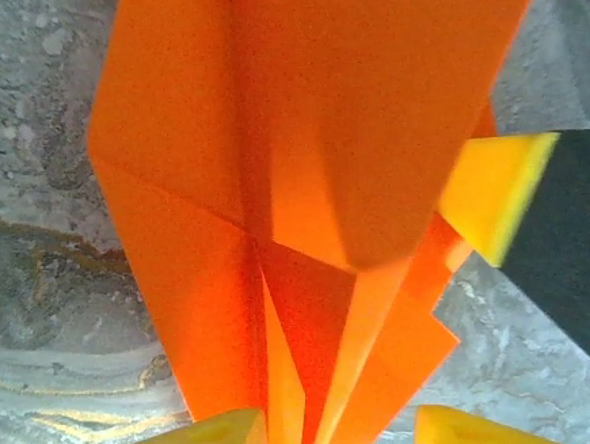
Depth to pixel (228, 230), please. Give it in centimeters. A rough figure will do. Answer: Approximately 12 centimeters.
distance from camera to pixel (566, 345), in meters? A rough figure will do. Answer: 0.22 meters or so.
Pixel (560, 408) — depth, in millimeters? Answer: Close to 224 millimeters.
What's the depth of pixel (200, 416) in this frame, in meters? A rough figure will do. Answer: Around 0.12 meters.
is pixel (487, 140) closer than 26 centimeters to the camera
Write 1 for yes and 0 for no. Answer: 1
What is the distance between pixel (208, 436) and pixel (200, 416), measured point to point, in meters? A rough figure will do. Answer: Roughly 0.05 meters.
